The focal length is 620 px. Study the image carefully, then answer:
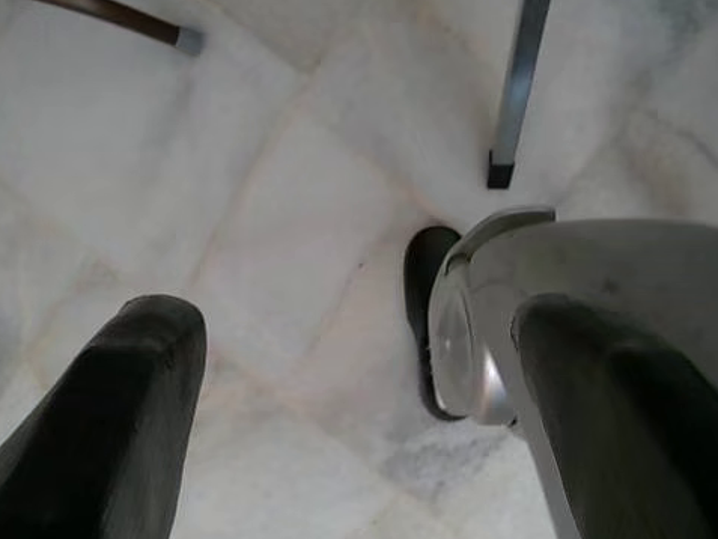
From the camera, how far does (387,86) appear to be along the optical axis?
61.8 cm

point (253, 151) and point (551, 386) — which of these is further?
point (253, 151)

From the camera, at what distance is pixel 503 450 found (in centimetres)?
62.8

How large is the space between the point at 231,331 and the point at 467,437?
0.268 metres

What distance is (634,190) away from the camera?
0.616 metres

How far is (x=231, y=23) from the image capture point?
62.0cm

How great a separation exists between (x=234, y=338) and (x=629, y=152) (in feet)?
1.441

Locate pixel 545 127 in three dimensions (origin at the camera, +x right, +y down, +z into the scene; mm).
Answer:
(184, -140, 615)

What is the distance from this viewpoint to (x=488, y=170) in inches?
24.25

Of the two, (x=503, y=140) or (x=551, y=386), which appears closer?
(x=551, y=386)

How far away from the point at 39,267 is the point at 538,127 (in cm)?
54.2

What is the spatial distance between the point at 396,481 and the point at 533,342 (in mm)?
575

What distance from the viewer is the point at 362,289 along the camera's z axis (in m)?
0.626

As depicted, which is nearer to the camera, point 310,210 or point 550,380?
point 550,380

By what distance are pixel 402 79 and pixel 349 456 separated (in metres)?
0.391

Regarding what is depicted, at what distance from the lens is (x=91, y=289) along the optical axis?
640 millimetres

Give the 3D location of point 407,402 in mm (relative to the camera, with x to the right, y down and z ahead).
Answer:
(49, 138, 629)

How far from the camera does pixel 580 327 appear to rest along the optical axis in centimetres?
8.9

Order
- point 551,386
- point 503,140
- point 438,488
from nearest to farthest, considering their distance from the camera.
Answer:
point 551,386, point 503,140, point 438,488

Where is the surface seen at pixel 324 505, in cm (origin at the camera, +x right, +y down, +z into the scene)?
(-3.7, 25.1, 63.9)

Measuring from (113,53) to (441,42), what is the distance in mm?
338

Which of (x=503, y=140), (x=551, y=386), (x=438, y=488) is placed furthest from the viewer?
(x=438, y=488)

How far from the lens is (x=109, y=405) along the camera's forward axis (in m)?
0.063
